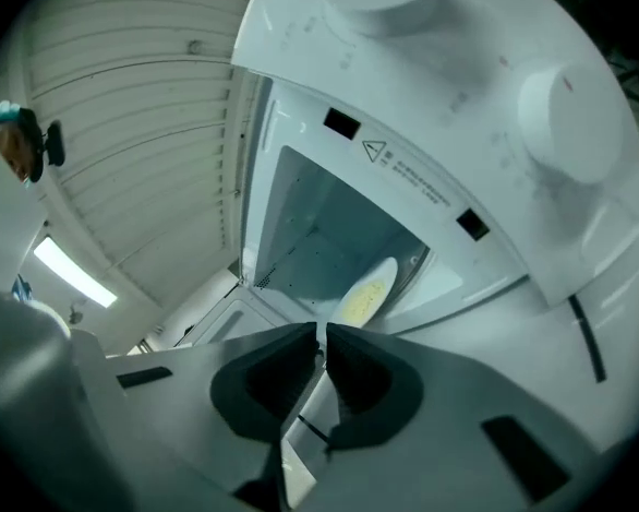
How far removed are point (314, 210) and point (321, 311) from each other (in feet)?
0.779

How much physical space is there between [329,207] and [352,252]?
14.4cm

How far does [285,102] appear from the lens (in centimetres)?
8.3

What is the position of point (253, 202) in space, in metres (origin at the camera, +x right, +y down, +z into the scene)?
(-0.070, -0.056, 0.160)

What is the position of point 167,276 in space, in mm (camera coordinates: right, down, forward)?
(-2692, 405, 2290)

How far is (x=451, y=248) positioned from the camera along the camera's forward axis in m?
0.093

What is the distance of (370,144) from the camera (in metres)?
0.080

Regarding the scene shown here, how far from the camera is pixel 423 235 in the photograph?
9.9 centimetres

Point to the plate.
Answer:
(368,293)

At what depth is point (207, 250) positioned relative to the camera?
300.0cm

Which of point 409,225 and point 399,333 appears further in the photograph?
point 399,333

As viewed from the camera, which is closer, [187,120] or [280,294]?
[280,294]

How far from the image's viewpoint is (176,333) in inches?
102.73

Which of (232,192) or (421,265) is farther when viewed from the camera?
(232,192)

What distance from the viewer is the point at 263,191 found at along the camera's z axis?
14.4cm

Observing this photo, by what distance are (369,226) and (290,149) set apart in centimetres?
31.9

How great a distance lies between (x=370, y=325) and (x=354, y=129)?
208mm

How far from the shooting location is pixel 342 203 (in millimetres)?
392
